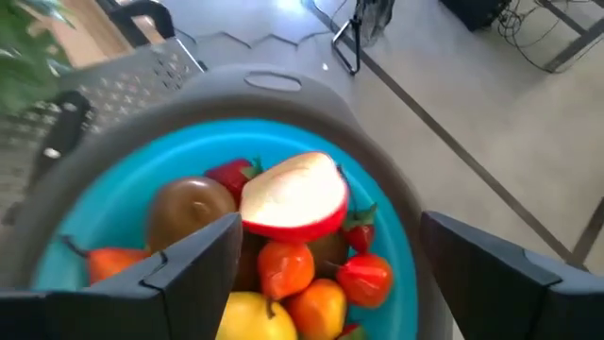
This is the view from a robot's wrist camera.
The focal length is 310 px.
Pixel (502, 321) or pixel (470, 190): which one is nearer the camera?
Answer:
pixel (502, 321)
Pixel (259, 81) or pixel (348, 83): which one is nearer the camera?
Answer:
pixel (259, 81)
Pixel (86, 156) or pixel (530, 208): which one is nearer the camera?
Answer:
pixel (86, 156)
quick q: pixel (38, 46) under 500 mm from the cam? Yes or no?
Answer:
Yes
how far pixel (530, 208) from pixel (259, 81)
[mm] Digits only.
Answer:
1882
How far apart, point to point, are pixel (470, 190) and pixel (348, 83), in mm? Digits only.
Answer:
847
